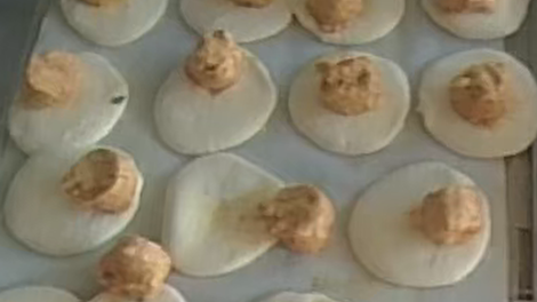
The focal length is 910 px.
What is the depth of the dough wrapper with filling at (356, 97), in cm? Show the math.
Edges: (286, 103), (410, 103)
Actual size ≈ 8.9 cm
Apparent size = 410 - 286 = 124 px
Depth = focal length × actual size / apparent size = 910 × 8.9 / 124 = 65.3 cm
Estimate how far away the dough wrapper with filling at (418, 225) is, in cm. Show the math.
Edges: (347, 225), (491, 225)
Actual size ≈ 9.4 cm
Apparent size = 491 - 347 = 144 px
Depth = focal length × actual size / apparent size = 910 × 9.4 / 144 = 59.4 cm
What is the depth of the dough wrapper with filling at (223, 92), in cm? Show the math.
Edges: (255, 55), (171, 150)
Actual size ≈ 9.2 cm
Apparent size = √((255 - 171)² + (150 - 55)²) = 127 px
Depth = focal length × actual size / apparent size = 910 × 9.2 / 127 = 65.9 cm
